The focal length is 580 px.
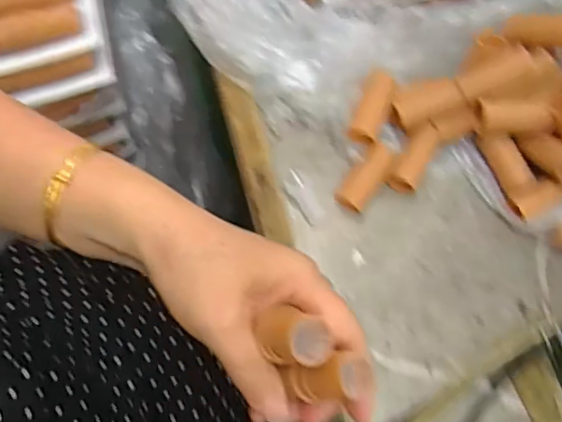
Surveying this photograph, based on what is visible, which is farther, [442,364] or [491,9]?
[491,9]

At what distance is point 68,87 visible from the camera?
1.416 feet

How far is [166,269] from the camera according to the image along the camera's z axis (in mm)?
261

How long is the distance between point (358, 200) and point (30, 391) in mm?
222

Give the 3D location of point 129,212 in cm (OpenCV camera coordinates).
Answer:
(-7.2, 0.1, 27.4)

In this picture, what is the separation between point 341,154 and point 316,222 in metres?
0.05

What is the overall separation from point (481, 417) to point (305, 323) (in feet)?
0.53

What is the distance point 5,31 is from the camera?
1.361ft

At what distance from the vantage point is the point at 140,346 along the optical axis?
0.43 m

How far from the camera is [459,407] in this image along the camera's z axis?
13.23 inches

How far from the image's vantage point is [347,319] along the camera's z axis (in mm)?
267

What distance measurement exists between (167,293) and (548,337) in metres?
0.23

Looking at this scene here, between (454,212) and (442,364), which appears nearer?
(442,364)

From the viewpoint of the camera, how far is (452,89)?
38.3 cm

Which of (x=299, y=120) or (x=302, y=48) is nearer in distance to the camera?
(x=302, y=48)

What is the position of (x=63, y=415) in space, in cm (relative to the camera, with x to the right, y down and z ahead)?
(-12.0, 11.3, 31.4)

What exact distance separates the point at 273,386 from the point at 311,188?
15.3cm

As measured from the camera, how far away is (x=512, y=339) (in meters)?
0.35

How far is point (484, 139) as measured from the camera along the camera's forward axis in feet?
1.26

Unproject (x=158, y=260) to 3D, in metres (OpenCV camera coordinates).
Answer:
(-0.057, 0.023, 0.265)
